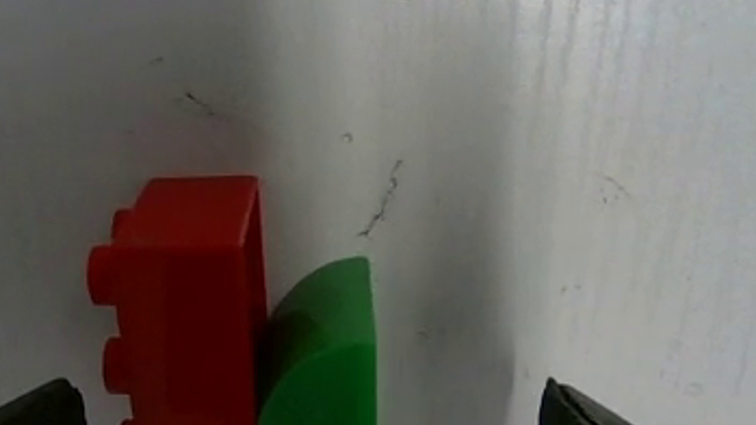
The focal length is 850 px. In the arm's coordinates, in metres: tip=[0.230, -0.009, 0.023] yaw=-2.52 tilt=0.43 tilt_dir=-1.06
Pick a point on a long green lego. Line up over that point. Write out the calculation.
Long green lego: pixel (317, 419)
Spot straight below the gripper: (309, 397)
Gap right in the picture ≈ 0.001 m
Gap up in the picture ≈ 0.005 m (measured parallel to the ground, though from here the point appears below the landing spot)
Picture right, in the arm's axes = (cos(yaw), sin(yaw)) = (cos(-2.52), sin(-2.52)) = (-0.813, -0.582)
Picture up, in the arm's axes = (-sin(yaw), cos(yaw)) = (0.582, -0.813)
Move = gap right · picture right + gap up · picture up = 0.001 · (-0.813, -0.582) + 0.005 · (0.582, -0.813) = (0.002, -0.005) m
Goal = tip + move = (0.230, -0.009) + (0.002, -0.005) = (0.232, -0.014) m
Length of the move = √(0.002² + (-0.005)²) = 0.005 m
Lined up before the move (within 0.02 m)? 0.005 < 0.02, so yes
